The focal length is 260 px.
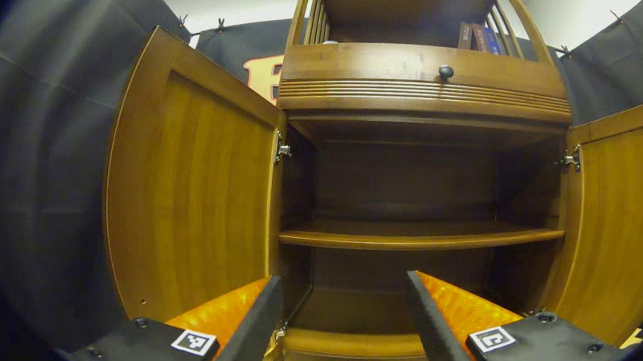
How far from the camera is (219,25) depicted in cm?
105.2

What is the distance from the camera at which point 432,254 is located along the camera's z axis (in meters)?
0.721

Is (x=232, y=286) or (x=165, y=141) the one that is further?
(x=232, y=286)

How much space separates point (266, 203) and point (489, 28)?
0.859m

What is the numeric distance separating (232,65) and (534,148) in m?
1.199

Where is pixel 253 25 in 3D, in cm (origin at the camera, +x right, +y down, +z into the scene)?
(-36.2, -87.7, 103.6)

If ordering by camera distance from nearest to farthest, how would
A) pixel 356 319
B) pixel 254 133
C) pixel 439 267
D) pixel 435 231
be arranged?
pixel 254 133 → pixel 435 231 → pixel 356 319 → pixel 439 267

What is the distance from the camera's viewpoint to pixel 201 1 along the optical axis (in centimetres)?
152.2

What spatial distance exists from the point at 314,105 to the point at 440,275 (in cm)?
70.6

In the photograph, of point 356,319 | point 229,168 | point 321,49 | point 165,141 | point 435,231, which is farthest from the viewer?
point 356,319

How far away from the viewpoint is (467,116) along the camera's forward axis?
0.370 m

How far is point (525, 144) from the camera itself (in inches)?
18.83

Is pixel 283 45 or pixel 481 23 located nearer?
pixel 481 23

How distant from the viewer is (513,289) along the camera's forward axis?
0.483m

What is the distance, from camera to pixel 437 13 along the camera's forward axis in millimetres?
626

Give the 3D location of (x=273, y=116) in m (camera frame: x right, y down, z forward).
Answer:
(-0.077, -0.114, 0.388)

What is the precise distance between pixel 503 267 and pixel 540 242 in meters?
0.208

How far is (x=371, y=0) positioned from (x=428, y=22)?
0.234 meters

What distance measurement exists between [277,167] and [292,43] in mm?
288

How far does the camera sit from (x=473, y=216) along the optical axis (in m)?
0.692

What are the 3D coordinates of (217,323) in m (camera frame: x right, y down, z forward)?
(-0.046, 0.071, 0.088)

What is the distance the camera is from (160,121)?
0.587 ft

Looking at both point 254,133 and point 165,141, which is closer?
point 165,141
